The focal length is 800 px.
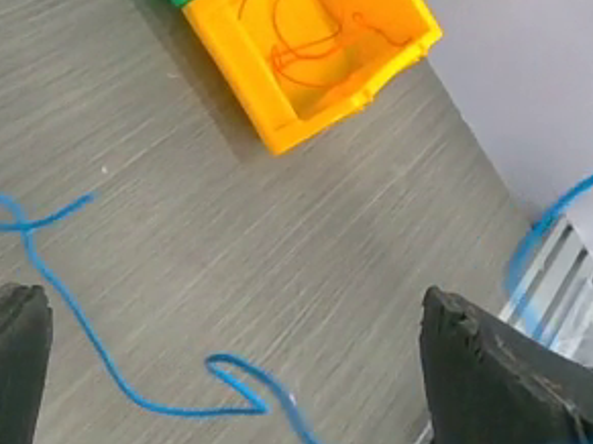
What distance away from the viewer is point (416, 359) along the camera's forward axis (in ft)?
2.043

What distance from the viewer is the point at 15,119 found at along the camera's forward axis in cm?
45.7

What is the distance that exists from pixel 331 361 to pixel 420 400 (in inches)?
3.62

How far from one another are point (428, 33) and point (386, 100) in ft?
0.278

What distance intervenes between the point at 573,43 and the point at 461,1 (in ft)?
0.364

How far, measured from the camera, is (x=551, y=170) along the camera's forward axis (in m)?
0.807

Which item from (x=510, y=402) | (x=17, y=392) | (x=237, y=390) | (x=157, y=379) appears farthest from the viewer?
(x=237, y=390)

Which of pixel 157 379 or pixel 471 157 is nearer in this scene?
pixel 157 379

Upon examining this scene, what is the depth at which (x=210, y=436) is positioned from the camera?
48.2 cm

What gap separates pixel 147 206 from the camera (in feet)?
1.641

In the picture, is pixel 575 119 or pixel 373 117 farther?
pixel 575 119

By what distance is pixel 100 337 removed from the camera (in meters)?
0.453

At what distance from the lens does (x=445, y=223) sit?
27.52 inches

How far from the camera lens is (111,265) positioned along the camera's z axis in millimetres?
470

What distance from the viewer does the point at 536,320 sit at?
2.447ft

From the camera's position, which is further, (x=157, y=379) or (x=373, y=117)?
(x=373, y=117)

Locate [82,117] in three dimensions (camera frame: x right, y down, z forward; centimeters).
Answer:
(-13.2, -6.5, 48.7)

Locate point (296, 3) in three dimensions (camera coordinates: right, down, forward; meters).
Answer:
(-0.001, -0.176, 0.642)

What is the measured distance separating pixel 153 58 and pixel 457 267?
12.47 inches

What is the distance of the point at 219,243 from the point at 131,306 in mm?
82

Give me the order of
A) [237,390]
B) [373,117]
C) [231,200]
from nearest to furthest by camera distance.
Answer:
1. [237,390]
2. [231,200]
3. [373,117]

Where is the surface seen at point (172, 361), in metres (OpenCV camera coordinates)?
(-0.075, 0.084, 0.479)

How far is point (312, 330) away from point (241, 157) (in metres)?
0.131
